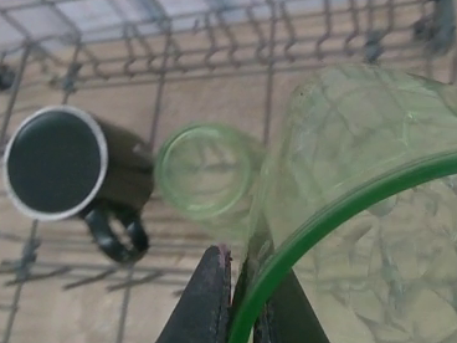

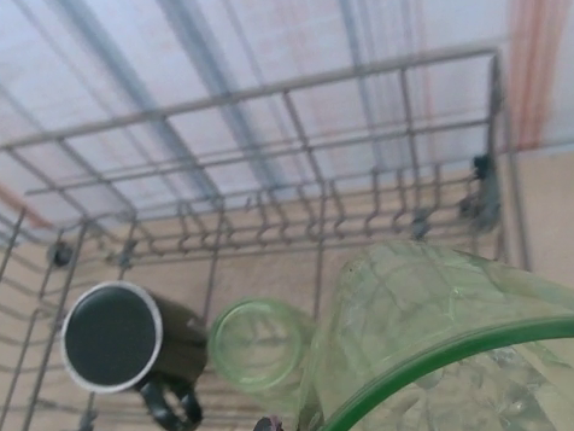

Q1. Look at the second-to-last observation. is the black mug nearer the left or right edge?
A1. Left.

